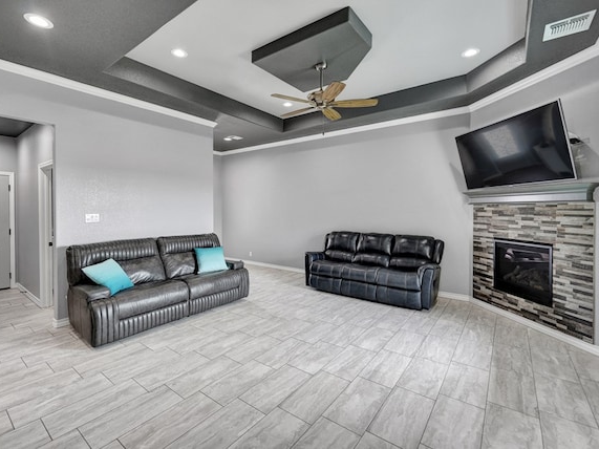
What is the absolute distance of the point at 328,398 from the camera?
7.47 feet

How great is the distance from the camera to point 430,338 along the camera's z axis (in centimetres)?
339

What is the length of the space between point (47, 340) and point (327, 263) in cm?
381

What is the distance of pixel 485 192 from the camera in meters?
4.25

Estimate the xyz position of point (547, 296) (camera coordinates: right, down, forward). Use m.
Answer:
(2.85, 0.83, 3.60)

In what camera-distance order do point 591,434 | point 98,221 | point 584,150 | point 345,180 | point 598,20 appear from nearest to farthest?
point 591,434, point 598,20, point 584,150, point 98,221, point 345,180

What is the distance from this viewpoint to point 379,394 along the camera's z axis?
2.33 m

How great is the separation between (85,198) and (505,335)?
532cm

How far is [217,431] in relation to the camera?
1.91 m

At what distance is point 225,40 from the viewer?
316 cm

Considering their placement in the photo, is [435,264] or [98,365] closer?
[98,365]

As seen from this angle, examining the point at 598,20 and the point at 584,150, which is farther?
the point at 584,150

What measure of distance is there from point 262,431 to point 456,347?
2.23m

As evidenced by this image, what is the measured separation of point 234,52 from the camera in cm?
343

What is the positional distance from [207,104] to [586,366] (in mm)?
5276

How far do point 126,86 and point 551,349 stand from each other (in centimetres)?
569

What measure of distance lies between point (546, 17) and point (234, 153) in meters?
6.42

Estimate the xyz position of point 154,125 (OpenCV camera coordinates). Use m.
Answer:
(-2.22, -1.51, 4.51)

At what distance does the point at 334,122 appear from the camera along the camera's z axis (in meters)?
5.43

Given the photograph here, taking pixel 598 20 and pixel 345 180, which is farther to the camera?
pixel 345 180

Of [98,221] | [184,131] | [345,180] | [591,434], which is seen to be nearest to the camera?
[591,434]

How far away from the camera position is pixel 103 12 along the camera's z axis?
233cm

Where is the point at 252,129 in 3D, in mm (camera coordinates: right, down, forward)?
(-922, -1828, 5761)
